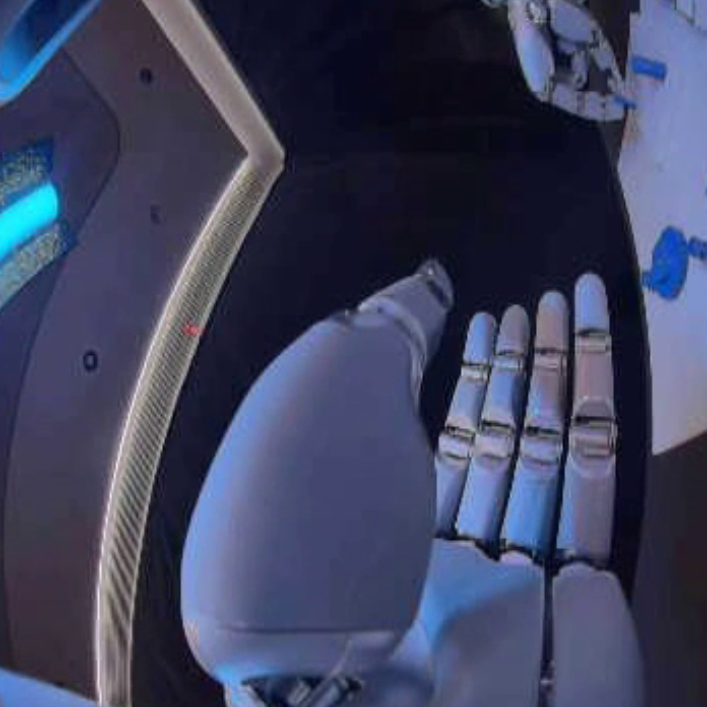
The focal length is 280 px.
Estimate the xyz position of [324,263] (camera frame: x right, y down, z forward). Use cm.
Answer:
(-11.1, -26.5, 99.2)

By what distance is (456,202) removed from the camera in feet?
2.468

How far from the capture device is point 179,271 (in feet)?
4.020

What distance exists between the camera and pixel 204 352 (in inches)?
48.97

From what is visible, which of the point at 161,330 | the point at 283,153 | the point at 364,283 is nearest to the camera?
the point at 364,283

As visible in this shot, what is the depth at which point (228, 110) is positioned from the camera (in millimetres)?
1320

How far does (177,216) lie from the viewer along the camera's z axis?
120.3 centimetres

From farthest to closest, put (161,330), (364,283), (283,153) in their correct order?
(283,153) > (161,330) > (364,283)

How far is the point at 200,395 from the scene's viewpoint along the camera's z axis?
45.05 inches

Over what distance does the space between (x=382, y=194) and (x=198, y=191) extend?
1.003m

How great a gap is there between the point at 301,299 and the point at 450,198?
0.577m

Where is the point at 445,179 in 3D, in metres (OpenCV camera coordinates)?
(0.290, -0.466, 0.808)

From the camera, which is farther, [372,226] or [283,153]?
[283,153]

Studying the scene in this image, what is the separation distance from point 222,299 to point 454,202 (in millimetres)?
1124

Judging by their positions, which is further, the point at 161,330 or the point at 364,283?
the point at 161,330

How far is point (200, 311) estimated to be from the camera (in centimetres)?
129.0

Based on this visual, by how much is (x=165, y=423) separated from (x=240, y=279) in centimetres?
67.2

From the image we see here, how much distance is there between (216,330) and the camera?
1245 millimetres

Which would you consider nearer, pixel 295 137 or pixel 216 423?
pixel 216 423

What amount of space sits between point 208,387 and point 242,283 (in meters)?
0.414

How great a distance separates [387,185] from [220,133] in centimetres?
108.1

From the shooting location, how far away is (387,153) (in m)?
1.044

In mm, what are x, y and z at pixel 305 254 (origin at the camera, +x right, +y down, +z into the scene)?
(-194, -313, 1070)
